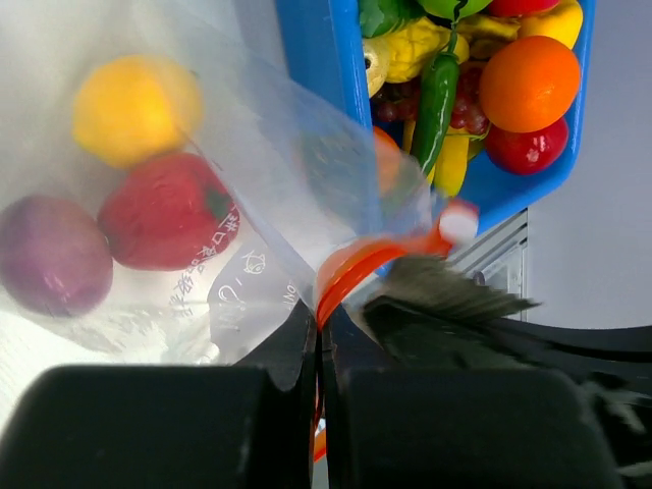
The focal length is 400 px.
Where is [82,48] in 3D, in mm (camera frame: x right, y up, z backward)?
(-161, 131, -258)

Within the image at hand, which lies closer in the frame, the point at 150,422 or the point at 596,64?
the point at 150,422

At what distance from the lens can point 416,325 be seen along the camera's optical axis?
14.5cm

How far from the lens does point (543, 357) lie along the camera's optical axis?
136mm

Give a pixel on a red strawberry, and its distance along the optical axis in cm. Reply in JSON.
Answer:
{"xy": [168, 209], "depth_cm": 27.9}

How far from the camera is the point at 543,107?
32.0cm

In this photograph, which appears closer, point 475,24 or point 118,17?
point 118,17

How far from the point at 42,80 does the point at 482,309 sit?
0.292 metres

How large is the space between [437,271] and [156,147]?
229 millimetres

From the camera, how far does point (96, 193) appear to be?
287mm

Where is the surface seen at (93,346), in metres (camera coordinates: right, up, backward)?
(-0.190, -0.080, -0.319)

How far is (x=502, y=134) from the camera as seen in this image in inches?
15.49

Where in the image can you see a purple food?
(51, 255)

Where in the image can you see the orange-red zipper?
[357, 265]

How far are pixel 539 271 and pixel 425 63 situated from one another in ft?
1.558

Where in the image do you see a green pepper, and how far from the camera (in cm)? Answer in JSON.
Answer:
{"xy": [436, 102], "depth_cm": 34.7}

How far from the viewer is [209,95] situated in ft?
1.029

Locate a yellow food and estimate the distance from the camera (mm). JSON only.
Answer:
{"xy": [132, 107], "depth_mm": 273}

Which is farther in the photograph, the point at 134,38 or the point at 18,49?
the point at 134,38

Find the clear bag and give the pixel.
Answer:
(255,153)

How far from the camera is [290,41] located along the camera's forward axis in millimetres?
314

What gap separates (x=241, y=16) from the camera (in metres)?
0.309

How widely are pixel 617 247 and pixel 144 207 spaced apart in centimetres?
59.8
